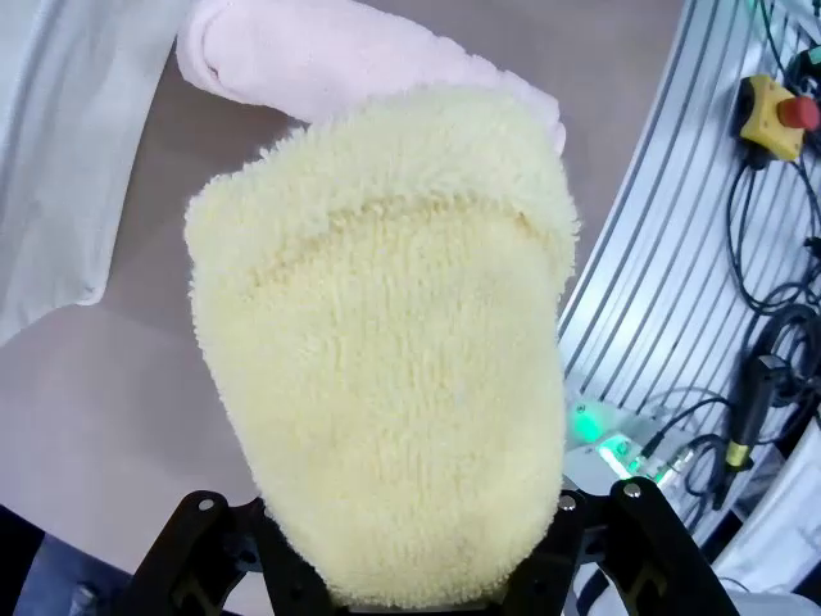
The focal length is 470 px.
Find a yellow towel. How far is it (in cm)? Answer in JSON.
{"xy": [382, 263], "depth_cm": 6.7}
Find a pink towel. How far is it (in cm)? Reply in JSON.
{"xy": [309, 58], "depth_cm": 19.1}
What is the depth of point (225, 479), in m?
0.338
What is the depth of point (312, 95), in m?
0.203
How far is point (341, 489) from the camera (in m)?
0.075
